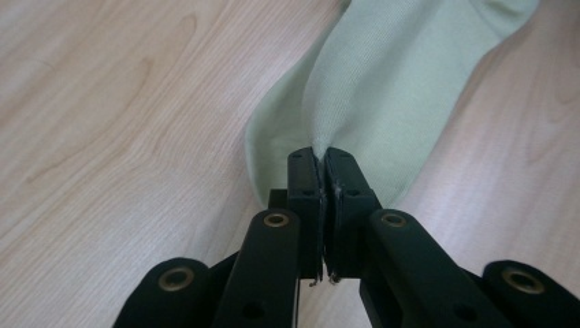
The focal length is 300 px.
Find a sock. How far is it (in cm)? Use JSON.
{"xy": [396, 82], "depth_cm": 16.3}
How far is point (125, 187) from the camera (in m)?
0.165
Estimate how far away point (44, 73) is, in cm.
18.9
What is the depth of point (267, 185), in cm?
16.2
